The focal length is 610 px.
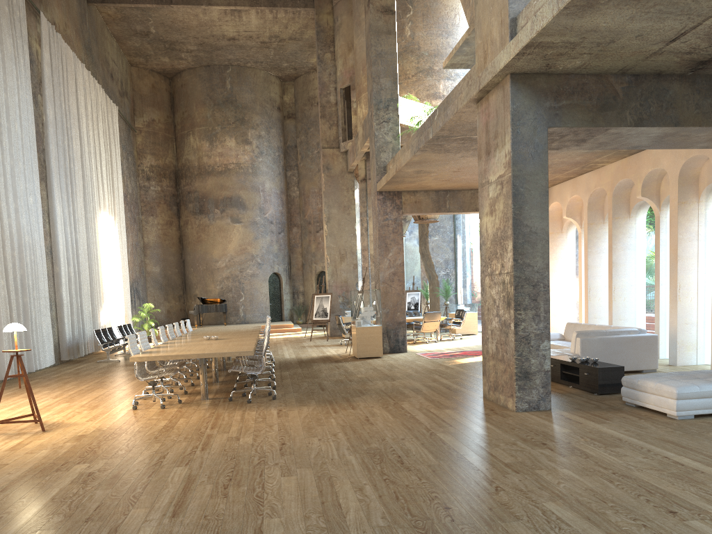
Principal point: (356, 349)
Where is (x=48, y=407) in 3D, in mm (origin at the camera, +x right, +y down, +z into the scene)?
(-4467, 845, 8872)

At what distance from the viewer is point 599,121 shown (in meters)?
7.03

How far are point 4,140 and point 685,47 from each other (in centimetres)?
1223

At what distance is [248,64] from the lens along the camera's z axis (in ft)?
86.8

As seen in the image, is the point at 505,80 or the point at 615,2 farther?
the point at 505,80

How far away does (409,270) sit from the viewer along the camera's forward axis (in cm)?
3029

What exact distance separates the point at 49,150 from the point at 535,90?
12.9m

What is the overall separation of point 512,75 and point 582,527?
17.1ft

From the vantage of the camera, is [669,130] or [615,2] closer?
[615,2]

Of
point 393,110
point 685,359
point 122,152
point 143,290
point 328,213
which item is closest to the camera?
point 685,359

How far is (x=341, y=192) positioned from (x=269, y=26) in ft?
24.3

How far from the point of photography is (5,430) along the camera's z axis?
24.2 ft

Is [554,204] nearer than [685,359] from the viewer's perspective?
No

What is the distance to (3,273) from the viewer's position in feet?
39.6

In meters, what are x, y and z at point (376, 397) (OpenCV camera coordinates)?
(0.29, 0.67, 8.62)

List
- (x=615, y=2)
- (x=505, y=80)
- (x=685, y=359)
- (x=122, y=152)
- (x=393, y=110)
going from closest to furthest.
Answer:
(x=615, y=2) < (x=505, y=80) < (x=685, y=359) < (x=393, y=110) < (x=122, y=152)

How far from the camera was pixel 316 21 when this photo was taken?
67.8 ft

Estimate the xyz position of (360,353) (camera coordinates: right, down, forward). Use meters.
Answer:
(0.10, 0.09, 13.75)

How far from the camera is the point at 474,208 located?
14.8 m

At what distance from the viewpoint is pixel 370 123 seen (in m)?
14.6

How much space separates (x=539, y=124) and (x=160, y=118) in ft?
79.3

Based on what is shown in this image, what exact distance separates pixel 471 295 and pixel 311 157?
36.1ft

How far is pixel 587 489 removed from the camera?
4.36 m
